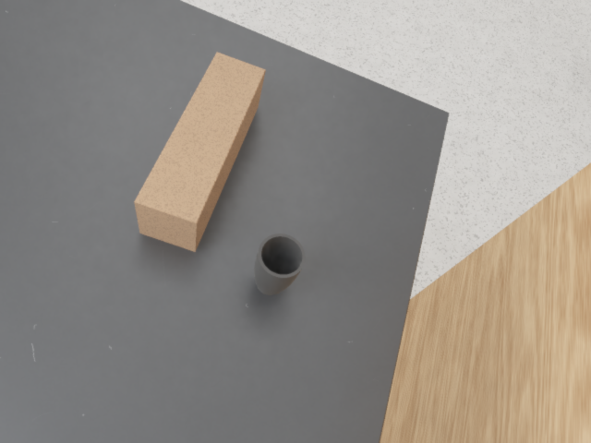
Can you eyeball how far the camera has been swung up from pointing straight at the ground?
31°

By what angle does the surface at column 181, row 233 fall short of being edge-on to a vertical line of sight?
0°

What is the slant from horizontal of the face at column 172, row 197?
0°

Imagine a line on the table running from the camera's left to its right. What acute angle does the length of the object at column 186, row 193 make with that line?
75°

